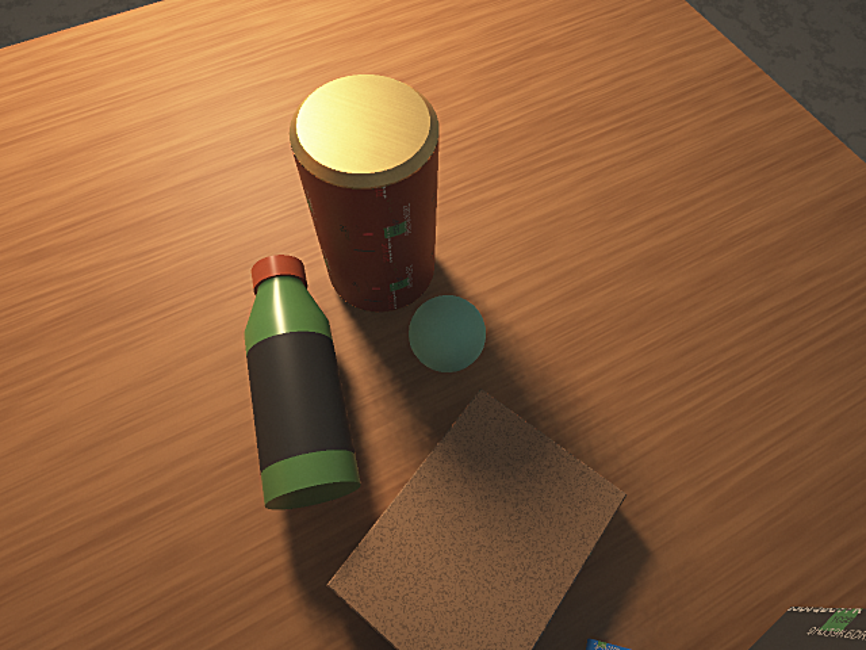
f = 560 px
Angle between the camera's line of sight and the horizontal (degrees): 64
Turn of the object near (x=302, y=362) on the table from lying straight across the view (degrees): 76
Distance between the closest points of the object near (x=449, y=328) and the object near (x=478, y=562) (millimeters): 15
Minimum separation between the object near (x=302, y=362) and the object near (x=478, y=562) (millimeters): 17
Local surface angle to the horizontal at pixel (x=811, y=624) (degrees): 90
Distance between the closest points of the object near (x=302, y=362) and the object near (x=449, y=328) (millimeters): 41
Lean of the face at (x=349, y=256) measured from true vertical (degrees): 0
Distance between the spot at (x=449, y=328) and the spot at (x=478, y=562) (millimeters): 113
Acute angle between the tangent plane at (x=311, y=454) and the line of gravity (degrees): 77
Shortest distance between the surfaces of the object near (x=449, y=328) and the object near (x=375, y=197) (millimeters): 13
